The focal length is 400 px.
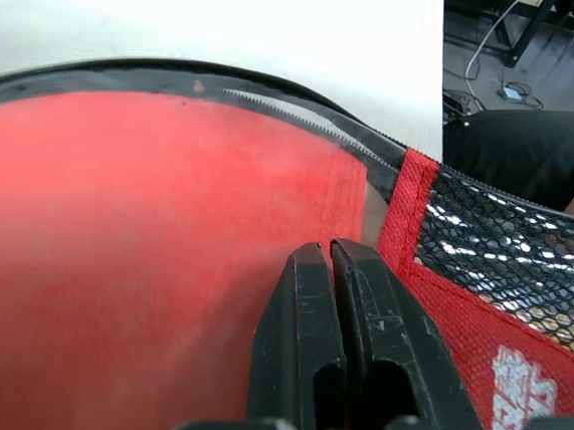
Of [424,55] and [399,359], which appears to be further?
[424,55]

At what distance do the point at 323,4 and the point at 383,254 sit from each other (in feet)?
0.73

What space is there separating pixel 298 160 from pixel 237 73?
5.1 centimetres

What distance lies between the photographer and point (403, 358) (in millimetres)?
61

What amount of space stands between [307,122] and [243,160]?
0.101ft

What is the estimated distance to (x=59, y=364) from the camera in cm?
9.3

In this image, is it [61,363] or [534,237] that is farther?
[534,237]

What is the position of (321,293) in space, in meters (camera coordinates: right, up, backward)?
(0.006, -0.014, -0.073)

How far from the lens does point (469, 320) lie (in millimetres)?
108

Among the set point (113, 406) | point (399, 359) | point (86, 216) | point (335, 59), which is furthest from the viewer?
point (335, 59)

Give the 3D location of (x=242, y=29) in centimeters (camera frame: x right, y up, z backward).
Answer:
(-2.6, 10.8, -22.7)

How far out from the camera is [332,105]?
0.16m

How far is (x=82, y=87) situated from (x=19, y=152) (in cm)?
3.5

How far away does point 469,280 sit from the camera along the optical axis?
0.12 m

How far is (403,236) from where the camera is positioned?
12.0 cm

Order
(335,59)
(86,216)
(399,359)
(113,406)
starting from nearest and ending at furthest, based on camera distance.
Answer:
(399,359), (113,406), (86,216), (335,59)

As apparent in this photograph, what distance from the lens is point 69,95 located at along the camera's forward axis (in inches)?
5.49

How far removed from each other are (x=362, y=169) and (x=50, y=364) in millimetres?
105

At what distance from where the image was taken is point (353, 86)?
0.698 ft

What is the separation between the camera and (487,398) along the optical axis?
93mm

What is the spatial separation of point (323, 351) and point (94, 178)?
0.09 m

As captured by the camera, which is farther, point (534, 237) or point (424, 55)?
point (424, 55)

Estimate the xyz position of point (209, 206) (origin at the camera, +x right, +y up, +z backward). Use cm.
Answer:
(-2.4, 0.3, -12.1)
